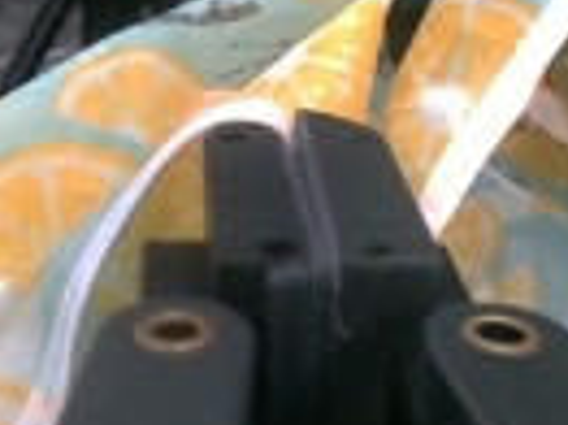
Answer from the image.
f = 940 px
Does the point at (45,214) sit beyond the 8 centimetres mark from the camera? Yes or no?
Yes.
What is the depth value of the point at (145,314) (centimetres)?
That's 8.3 centimetres.
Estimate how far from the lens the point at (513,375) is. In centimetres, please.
Around 7.7 centimetres.
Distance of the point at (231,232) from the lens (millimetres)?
Estimated at 95 millimetres.
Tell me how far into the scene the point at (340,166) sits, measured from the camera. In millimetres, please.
Approximately 109 millimetres.
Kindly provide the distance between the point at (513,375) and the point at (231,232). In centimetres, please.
About 3.2 centimetres, straight-line.
